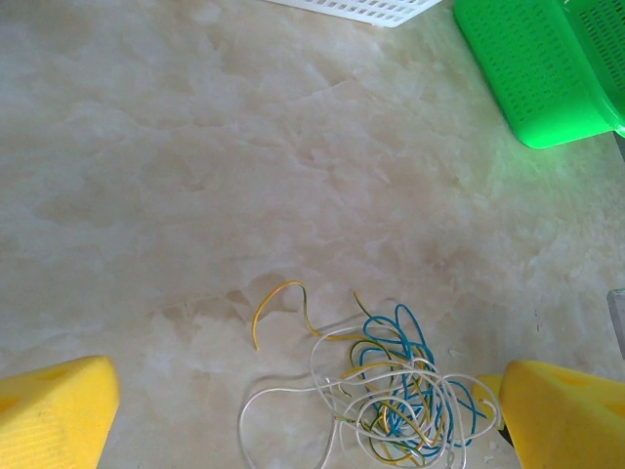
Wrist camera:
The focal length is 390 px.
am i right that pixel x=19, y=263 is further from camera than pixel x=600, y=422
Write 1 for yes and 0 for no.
1
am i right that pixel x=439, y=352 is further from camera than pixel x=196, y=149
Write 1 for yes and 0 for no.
1
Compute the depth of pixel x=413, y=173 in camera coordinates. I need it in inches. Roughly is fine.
13 inches
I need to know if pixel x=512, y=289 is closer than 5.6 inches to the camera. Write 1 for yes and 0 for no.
0
